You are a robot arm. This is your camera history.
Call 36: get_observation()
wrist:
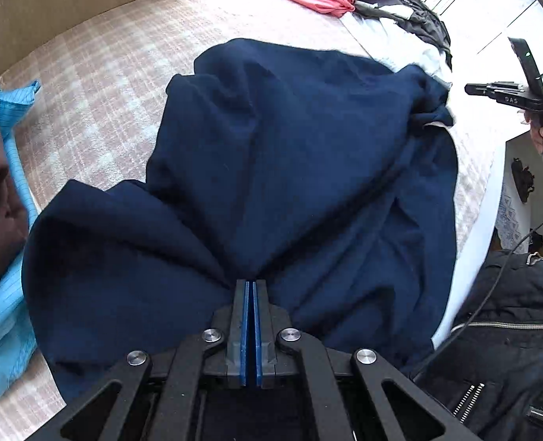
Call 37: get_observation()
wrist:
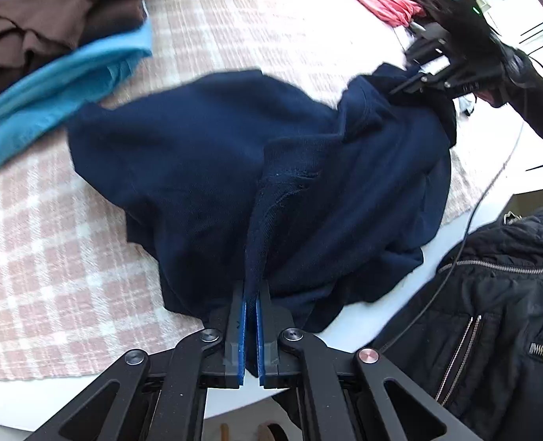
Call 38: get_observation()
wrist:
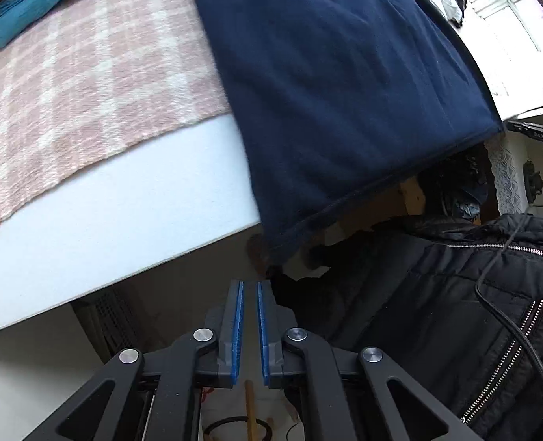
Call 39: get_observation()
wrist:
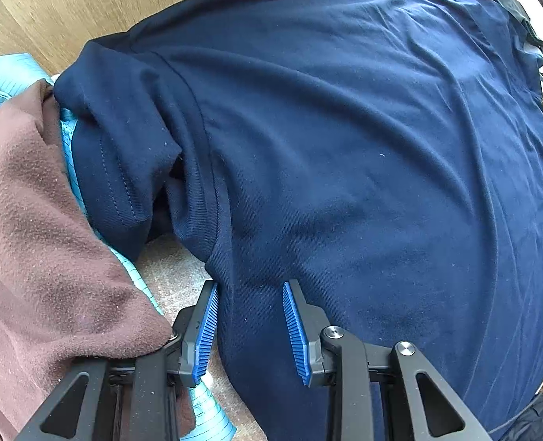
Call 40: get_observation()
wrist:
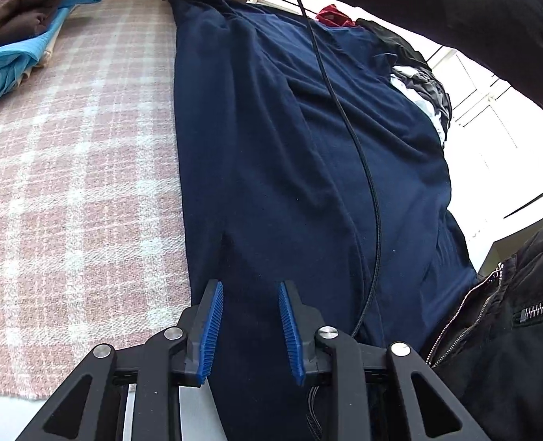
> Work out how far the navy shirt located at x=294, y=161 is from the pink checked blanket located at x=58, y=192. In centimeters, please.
16.7 cm.
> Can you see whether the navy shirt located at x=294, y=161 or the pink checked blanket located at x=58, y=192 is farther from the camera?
The navy shirt.
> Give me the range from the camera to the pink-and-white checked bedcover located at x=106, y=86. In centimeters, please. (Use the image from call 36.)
17.6 cm.
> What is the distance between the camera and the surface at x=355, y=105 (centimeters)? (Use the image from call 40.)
29.6 cm.
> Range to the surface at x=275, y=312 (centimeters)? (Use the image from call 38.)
9.1 cm.
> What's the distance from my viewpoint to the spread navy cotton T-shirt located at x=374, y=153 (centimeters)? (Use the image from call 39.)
15.4 cm.
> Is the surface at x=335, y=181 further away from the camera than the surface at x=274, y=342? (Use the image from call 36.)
Yes.
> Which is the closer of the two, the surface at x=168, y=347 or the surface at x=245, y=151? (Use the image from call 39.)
The surface at x=168, y=347.
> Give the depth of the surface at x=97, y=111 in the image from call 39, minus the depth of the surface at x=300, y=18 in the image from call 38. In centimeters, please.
-4.0 cm.
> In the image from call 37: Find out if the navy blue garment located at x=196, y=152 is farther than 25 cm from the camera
No.
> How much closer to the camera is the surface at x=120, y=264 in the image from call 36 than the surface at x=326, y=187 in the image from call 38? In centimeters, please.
3.7 cm.
